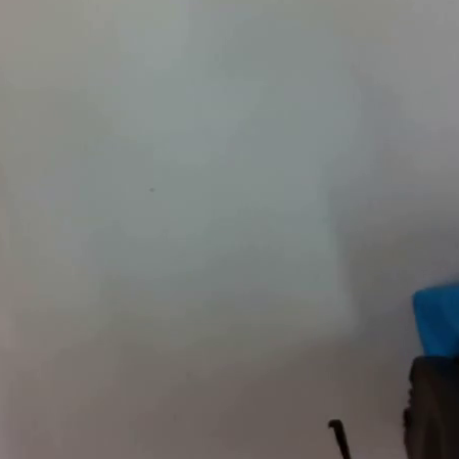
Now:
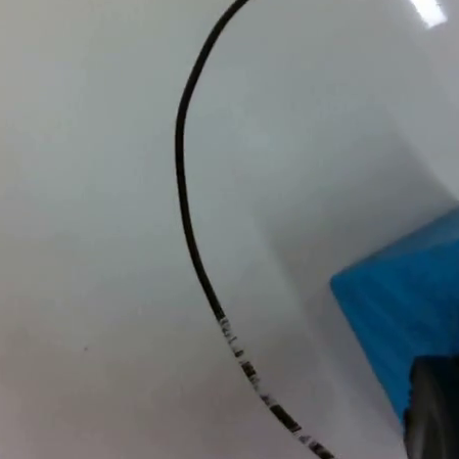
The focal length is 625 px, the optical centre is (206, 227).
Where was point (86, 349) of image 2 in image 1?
out of view
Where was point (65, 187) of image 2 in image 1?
out of view
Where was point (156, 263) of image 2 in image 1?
out of view
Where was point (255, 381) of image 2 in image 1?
out of view
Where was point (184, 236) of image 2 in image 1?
out of view
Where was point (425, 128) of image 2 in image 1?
out of view
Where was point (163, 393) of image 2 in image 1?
out of view
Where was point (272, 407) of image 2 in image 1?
out of view
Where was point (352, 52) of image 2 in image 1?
out of view
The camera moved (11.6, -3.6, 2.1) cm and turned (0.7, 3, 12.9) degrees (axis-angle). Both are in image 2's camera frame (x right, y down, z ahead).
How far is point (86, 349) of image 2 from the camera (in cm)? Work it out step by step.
Match in image 1: out of view, so can't triangulate
Estimated depth ≈ 14.8 cm
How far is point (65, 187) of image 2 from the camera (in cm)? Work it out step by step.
Match in image 1: out of view, so can't triangulate
Estimated depth ≈ 15.4 cm
